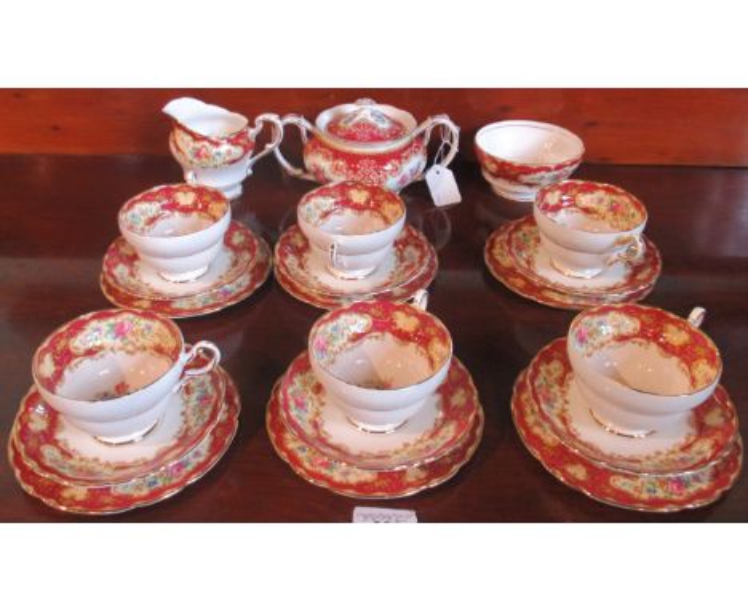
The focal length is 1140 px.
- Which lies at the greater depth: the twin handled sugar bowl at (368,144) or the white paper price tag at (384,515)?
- The twin handled sugar bowl, it's more distant.
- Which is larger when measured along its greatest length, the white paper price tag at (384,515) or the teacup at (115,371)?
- my pick is the teacup
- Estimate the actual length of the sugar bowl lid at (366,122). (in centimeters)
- Estimated 8.9 centimeters.
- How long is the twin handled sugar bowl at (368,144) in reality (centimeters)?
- I'd put the twin handled sugar bowl at (368,144) at 16.7 centimeters.
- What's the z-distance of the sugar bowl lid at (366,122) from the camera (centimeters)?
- Depth: 104.4 centimeters.
